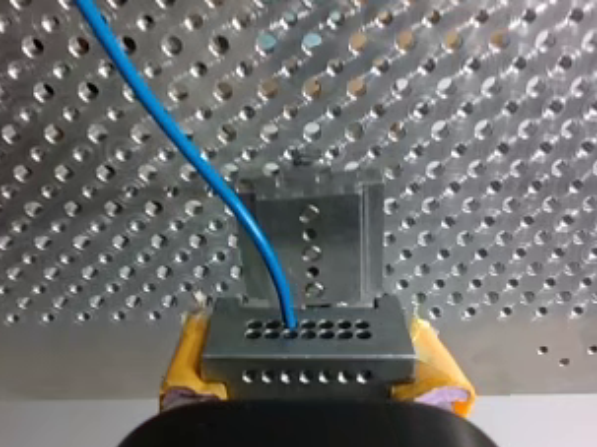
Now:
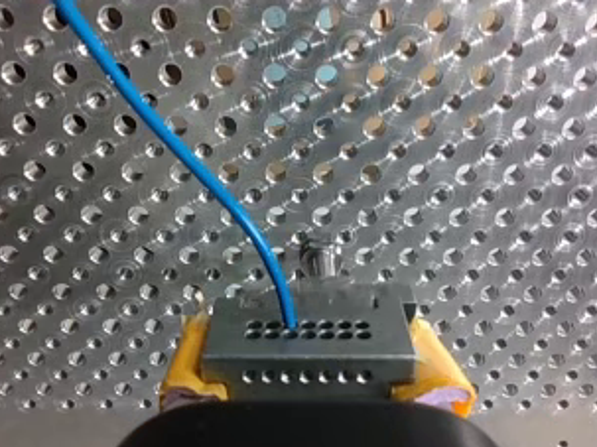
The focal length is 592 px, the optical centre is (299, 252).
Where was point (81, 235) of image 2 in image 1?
[89, 154]
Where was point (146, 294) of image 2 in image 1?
[151, 210]
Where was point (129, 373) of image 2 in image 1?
[138, 286]
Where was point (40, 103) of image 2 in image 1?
[45, 26]
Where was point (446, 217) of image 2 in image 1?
[428, 130]
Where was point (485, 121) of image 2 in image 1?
[463, 34]
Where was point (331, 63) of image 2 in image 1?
out of view
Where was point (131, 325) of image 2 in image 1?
[137, 241]
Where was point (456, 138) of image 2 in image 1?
[435, 52]
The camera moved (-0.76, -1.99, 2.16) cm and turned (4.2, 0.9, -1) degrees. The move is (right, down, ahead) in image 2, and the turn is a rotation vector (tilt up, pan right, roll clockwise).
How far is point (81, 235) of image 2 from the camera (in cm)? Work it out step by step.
Match in image 1: (89, 154)
Lens distortion: small
Corrected for the turn = (89, 154) rotated by (-4.2, -0.9, 1) degrees = (82, 194)
Parallax in y = 194 − 235 = -41 px
Pixels from centre = 194 − 252 = -58 px
Depth = (focal length × move down − pixels from centre × move ahead) ÷ parallax = (592 × (-1.99) − (-58) × 2.16) ÷ (-41) = (-1178.08 − (-125.28)) ÷ (-41) = -1052.8 ÷ (-41) = 25.7 cm
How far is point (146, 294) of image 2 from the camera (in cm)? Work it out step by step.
Match in image 1: (151, 210)
Lens distortion: small
Corrected for the turn = (151, 210) rotated by (-4.2, -0.9, 1) degrees = (142, 251)
Parallax in y = 251 − 294 = -43 px
Pixels from centre = 251 − 252 = -1 px
Depth = (focal length × move down − pixels from centre × move ahead) ÷ parallax = (592 × (-1.99) − (-1) × 2.16) ÷ (-43) = (-1178.08 − (-2.16)) ÷ (-43) = -1175.92 ÷ (-43) = 27.3 cm
